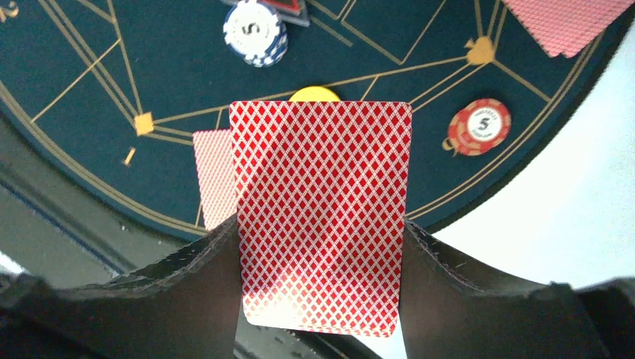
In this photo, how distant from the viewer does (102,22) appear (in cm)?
26.5

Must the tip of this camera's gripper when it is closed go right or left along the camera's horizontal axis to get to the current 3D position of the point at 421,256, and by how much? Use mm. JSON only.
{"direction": "right", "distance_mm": 30}

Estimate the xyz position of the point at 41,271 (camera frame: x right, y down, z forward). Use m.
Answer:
(-0.269, 0.089, 0.307)

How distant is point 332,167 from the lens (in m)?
0.113

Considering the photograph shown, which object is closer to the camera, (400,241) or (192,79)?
(400,241)

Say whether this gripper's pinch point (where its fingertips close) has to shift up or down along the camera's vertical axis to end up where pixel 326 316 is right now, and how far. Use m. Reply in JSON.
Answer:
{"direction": "down", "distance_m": 0.036}

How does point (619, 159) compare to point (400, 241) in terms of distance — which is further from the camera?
point (619, 159)

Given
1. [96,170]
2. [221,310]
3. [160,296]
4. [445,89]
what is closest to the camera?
[160,296]

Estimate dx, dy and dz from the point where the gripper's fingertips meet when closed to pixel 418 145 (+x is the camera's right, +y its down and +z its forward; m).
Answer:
(0.083, -0.047, 0.122)

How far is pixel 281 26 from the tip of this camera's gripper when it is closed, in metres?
0.156

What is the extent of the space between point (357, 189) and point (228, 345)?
7.0 centimetres

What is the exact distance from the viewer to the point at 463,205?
0.913 ft

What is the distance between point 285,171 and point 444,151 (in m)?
0.196

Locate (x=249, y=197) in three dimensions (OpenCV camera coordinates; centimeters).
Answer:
(-2.6, 0.7, 11.9)

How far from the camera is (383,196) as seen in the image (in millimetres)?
114

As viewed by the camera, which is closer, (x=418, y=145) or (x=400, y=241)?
(x=400, y=241)

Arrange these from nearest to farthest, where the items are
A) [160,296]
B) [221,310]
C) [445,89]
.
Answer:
[160,296]
[221,310]
[445,89]

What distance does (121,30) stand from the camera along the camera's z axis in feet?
0.870

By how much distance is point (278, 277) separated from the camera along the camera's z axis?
12.5 cm

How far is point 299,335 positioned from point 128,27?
0.315 meters

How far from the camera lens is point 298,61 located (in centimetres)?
26.4

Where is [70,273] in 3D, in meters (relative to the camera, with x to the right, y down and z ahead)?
(-0.241, 0.090, 0.306)

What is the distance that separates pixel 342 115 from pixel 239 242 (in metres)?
0.062

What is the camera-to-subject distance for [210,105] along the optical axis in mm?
273

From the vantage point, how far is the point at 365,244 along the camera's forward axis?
0.388ft

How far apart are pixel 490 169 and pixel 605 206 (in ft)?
0.355

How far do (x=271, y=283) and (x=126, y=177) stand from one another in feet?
0.745
